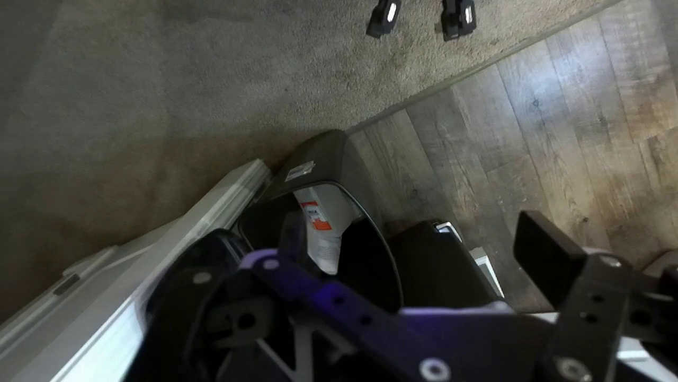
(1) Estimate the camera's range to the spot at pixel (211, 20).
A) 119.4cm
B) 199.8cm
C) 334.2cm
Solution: A)
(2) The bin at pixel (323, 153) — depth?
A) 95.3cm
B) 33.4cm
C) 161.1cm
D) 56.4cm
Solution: A)
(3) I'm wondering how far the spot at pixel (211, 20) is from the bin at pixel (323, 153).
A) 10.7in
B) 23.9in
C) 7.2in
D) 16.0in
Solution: B)
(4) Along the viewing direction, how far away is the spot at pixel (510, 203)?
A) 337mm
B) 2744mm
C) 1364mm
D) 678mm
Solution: C)
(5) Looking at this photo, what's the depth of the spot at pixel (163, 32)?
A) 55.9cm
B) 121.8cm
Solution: B)
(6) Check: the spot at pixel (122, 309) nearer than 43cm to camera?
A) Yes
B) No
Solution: B)
